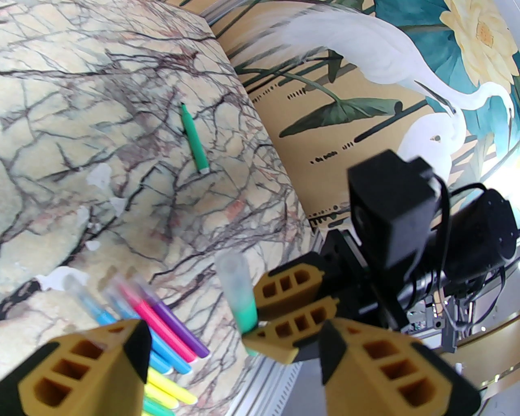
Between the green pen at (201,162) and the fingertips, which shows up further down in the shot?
The fingertips
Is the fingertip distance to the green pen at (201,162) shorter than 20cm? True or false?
False
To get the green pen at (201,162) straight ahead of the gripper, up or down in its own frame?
Down
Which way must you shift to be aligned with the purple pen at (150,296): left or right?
Left
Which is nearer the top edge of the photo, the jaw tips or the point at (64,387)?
The jaw tips
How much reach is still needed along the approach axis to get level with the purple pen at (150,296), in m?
0.12m
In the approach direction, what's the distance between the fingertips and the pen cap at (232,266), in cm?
3cm
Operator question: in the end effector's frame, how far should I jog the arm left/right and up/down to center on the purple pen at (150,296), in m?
0.07m to the left, then 0.12m down
